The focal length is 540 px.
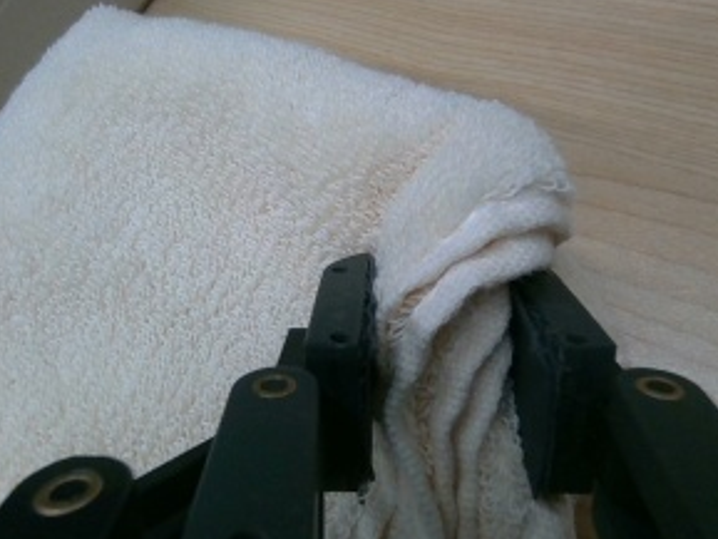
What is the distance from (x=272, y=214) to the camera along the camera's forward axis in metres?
0.095

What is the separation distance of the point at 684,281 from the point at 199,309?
3.88 inches

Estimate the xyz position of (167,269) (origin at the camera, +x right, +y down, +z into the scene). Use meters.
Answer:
(-0.033, 0.000, 0.096)

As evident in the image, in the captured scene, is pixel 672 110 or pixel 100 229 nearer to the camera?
pixel 100 229

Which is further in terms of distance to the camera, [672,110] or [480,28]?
[480,28]

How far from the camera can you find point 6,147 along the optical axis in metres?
0.114

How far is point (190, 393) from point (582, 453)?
0.199 feet

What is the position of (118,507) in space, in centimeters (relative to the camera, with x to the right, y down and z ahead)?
(-2.4, 2.4, 5.4)

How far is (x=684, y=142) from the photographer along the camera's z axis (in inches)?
4.85

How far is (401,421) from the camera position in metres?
0.084

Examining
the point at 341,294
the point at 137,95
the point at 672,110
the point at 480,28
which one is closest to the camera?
the point at 341,294

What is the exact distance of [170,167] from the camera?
100 millimetres

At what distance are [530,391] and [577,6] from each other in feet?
0.403

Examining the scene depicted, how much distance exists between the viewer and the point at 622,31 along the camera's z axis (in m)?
0.141

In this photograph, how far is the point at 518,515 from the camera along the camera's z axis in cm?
8.3

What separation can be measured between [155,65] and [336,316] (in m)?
0.067

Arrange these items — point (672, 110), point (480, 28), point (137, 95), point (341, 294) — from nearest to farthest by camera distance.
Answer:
point (341, 294)
point (137, 95)
point (672, 110)
point (480, 28)

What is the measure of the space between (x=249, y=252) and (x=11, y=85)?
164 mm

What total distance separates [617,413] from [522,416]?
0.77 inches

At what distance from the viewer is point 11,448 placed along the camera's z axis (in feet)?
0.306

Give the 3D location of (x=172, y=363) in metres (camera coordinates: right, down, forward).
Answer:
(-0.031, 0.016, 0.091)

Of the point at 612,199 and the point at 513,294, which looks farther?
the point at 612,199

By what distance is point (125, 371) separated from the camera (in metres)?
0.093
